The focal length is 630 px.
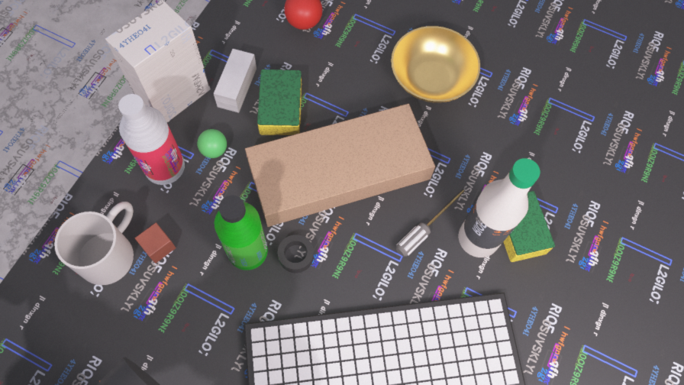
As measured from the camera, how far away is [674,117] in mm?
1001

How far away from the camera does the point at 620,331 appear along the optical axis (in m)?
0.867

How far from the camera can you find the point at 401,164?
0.904 meters

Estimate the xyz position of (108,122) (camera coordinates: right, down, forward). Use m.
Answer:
(-0.656, -0.196, 1.775)

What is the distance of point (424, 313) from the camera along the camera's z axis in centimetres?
85.2

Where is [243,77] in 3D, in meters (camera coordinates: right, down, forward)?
(-0.150, -0.175, 0.962)

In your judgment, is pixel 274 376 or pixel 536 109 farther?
pixel 536 109

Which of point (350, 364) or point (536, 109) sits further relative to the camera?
point (536, 109)

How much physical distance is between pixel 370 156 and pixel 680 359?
502 millimetres

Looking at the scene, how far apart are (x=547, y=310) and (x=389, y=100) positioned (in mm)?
393

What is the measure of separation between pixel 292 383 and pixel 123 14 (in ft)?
4.861

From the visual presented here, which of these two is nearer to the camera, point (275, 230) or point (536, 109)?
point (275, 230)

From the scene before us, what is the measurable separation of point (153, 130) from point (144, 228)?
0.547 feet

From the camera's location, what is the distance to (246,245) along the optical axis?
79.1 centimetres

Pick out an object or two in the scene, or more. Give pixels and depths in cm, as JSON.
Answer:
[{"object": "bowl", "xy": [435, 64], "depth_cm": 102.2}, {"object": "block", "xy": [235, 80], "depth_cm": 95.9}, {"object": "sponge", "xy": [279, 102], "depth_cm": 94.9}, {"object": "ball", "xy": [211, 143], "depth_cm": 91.6}]

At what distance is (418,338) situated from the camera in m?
0.839

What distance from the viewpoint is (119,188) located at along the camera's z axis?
3.046 ft

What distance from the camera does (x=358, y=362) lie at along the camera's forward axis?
0.825 metres
